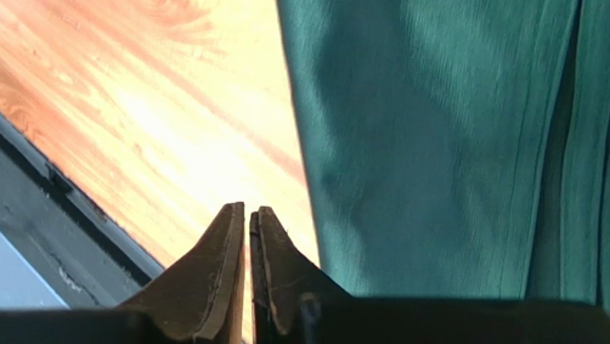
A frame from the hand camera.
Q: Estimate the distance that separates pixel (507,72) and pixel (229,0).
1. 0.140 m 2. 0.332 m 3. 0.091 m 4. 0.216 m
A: 3. 0.091 m
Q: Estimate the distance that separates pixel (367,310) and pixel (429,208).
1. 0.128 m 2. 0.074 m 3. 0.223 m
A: 1. 0.128 m
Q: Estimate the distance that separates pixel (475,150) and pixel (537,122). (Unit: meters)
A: 0.017 m.
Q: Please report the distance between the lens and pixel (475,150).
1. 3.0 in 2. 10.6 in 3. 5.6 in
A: 3. 5.6 in
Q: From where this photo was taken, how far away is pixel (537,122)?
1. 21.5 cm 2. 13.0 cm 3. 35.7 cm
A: 2. 13.0 cm
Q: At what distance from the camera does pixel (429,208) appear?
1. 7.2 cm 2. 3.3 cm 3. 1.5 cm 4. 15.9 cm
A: 4. 15.9 cm
